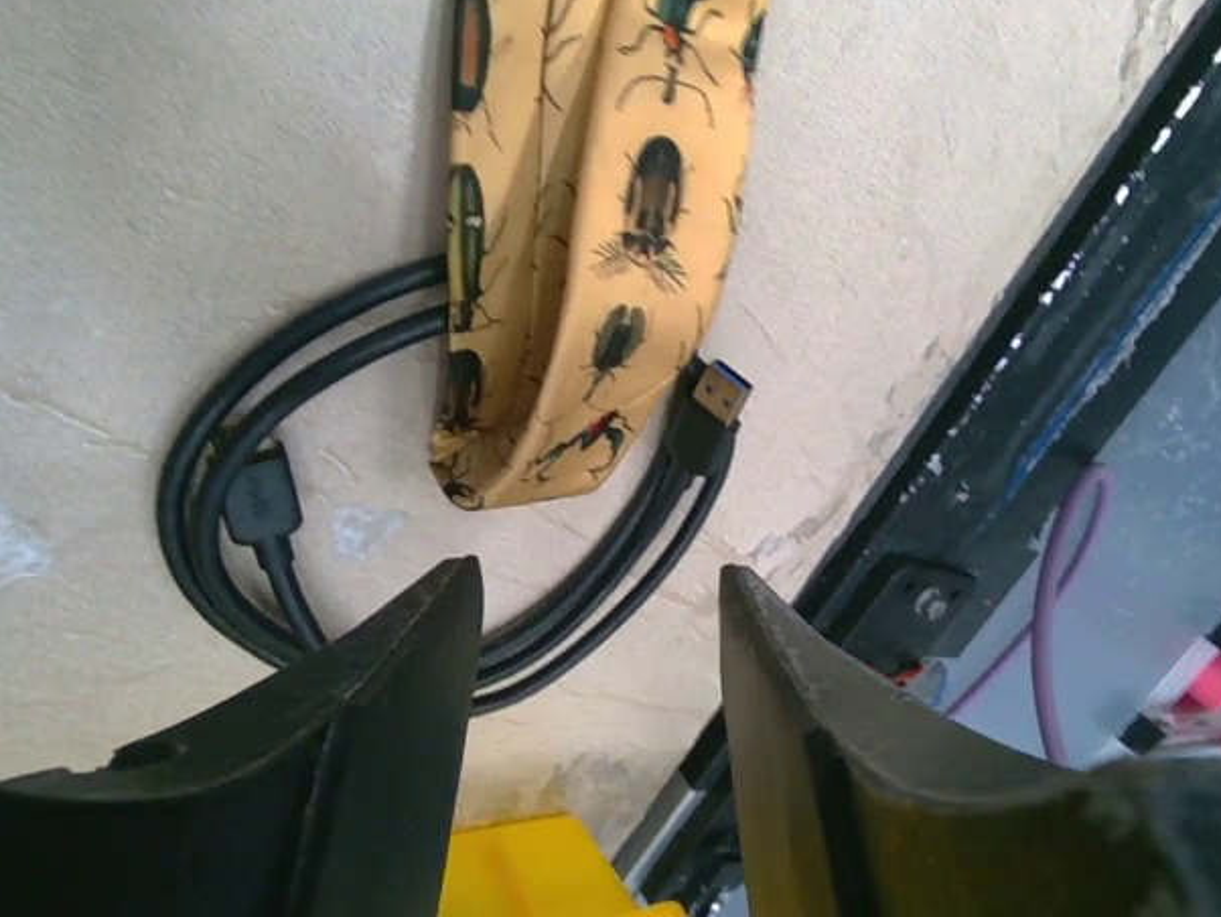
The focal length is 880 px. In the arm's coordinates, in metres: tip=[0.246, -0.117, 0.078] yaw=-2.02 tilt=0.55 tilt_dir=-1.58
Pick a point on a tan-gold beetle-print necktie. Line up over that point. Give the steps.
Tan-gold beetle-print necktie: at (603, 33)
Spot straight below the gripper: (508, 452)
Gap right in the image ≈ 0.030 m
Gap up in the image ≈ 0.073 m
Image right, in the arm's axes = (cos(yaw), sin(yaw)) = (cos(-2.02), sin(-2.02)) = (-0.434, -0.901)
Image up, in the arm's axes = (-sin(yaw), cos(yaw)) = (0.901, -0.434)
Move = gap right × image right + gap up × image up = 0.030 × (-0.434, -0.901) + 0.073 × (0.901, -0.434) = (0.053, -0.059) m
Target = tip + move = (0.246, -0.117) + (0.053, -0.059) = (0.299, -0.176) m
Length of the move = √(0.053² + (-0.059)²) = 0.079 m
Lined up before the move (within 0.02 m)? 0.079 ≥ 0.02, so no
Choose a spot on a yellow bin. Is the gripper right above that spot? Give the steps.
Yellow bin: at (526, 867)
Spot straight below the gripper: (508, 452)
Gap right in the image ≈ -0.002 m
Gap up in the image ≈ -0.183 m
Image right, in the arm's axes = (cos(yaw), sin(yaw)) = (cos(-2.02), sin(-2.02)) = (-0.434, -0.901)
Image up, in the arm's axes = (-sin(yaw), cos(yaw)) = (0.901, -0.434)
Move = gap right × image right + gap up × image up = -0.002 × (-0.434, -0.901) + (-0.183) × (0.901, -0.434) = (-0.164, 0.081) m
Target = tip + move = (0.246, -0.117) + (-0.164, 0.081) = (0.082, -0.036) m
Length of the move = √((-0.164)² + 0.081²) = 0.183 m
Lined up (within 0.02 m)? 0.183 ≥ 0.02, so no
